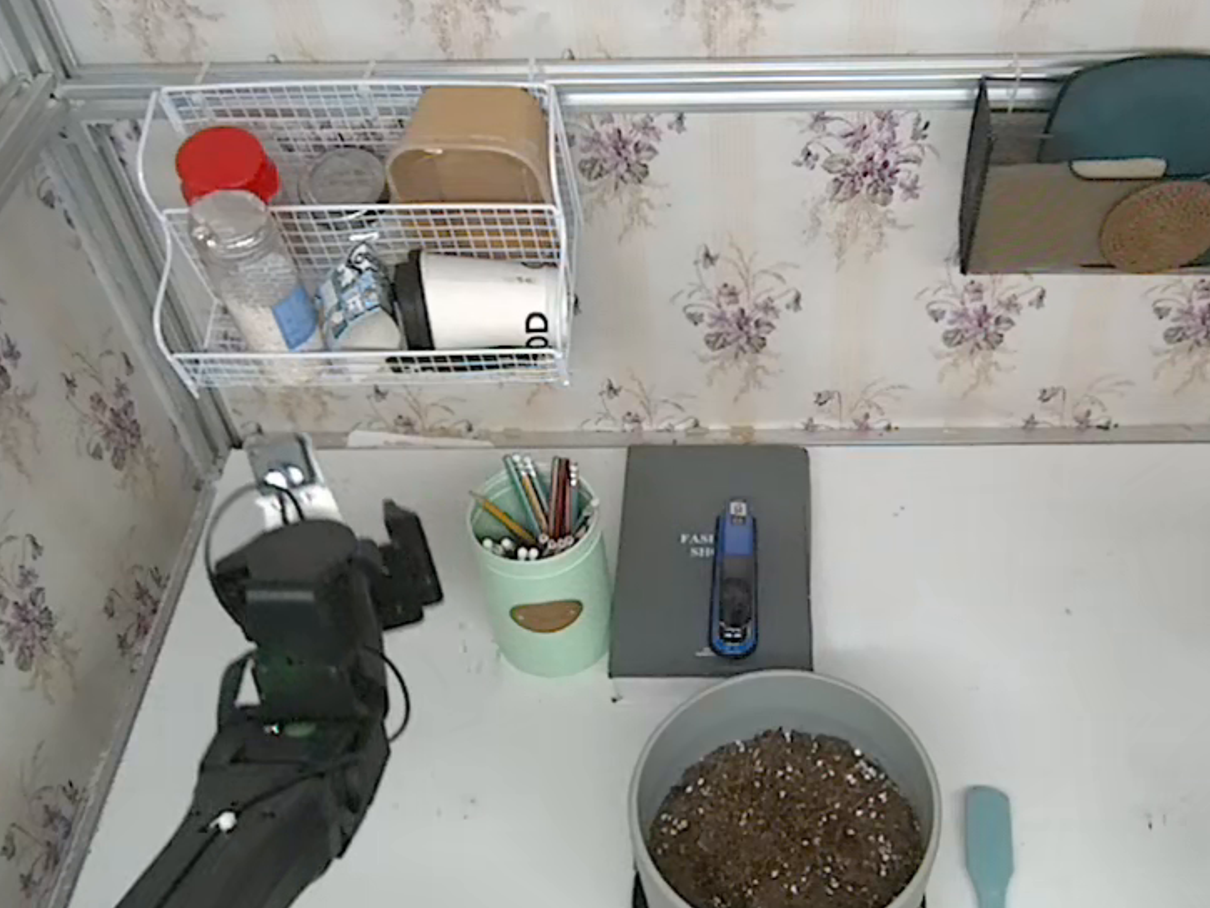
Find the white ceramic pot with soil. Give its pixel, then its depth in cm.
(783, 823), 85.3 cm
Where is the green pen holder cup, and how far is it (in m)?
(544, 564), 0.929 m
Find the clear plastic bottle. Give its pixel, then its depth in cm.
(249, 276), 92.6 cm
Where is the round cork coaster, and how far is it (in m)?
(1160, 226), 0.991 m
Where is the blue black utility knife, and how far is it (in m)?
(735, 533), 1.058 m
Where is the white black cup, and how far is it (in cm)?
(441, 302), 94.4 cm
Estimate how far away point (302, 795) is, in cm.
59.2
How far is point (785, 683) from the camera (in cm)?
84.3
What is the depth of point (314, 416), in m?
1.249
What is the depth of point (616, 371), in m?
1.214
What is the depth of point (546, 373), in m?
0.972
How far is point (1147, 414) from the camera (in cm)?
126.4
